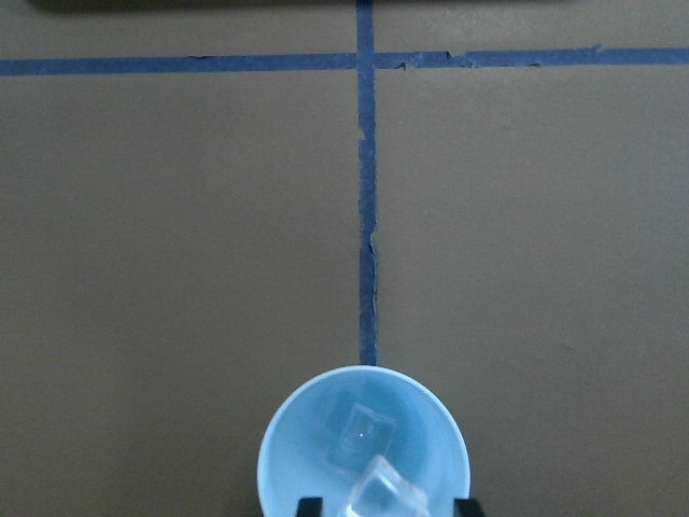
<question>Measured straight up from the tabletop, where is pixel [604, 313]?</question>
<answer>It's 0.0 centimeters up.</answer>
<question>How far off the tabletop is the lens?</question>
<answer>It's 27.3 centimeters up.</answer>
